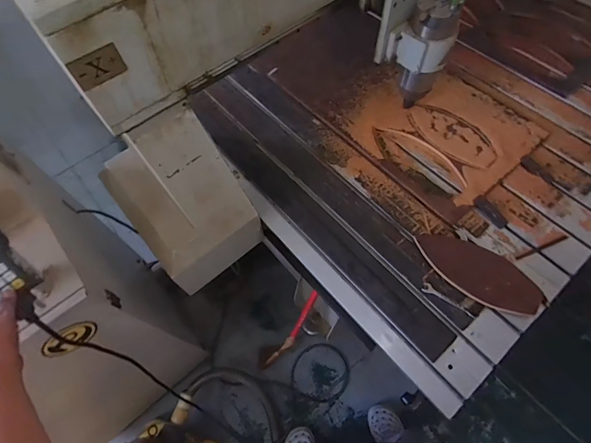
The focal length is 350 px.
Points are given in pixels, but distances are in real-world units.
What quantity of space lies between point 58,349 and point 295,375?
944mm

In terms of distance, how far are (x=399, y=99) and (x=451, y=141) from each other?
20.3 centimetres

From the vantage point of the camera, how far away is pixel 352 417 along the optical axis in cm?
133.3

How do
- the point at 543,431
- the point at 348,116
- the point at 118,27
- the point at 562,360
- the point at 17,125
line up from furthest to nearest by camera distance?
the point at 17,125
the point at 562,360
the point at 543,431
the point at 348,116
the point at 118,27

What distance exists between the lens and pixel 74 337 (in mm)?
695

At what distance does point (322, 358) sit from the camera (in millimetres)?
1425

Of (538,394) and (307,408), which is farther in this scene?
(538,394)

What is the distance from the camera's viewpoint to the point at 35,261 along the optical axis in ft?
2.21

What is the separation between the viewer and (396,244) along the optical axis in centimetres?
86.3

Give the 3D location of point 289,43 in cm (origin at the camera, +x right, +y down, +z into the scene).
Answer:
(-1.8, -59.0, 114.7)

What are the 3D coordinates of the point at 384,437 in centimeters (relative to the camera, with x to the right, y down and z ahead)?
(32.4, 79.0, 126.6)

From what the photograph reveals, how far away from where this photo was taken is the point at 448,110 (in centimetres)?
103.7

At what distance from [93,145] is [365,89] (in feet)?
5.42

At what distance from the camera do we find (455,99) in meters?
1.03

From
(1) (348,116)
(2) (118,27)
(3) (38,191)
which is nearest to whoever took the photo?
(2) (118,27)

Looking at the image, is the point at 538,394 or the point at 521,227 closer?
the point at 521,227

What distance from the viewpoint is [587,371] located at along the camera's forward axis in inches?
57.07

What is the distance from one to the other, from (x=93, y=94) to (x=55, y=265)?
0.33 m

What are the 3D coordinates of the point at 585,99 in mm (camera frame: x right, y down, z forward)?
(891, -373, 1060)

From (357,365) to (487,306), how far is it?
2.412 ft

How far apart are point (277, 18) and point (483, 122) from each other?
658 millimetres

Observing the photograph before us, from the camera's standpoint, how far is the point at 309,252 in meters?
0.86
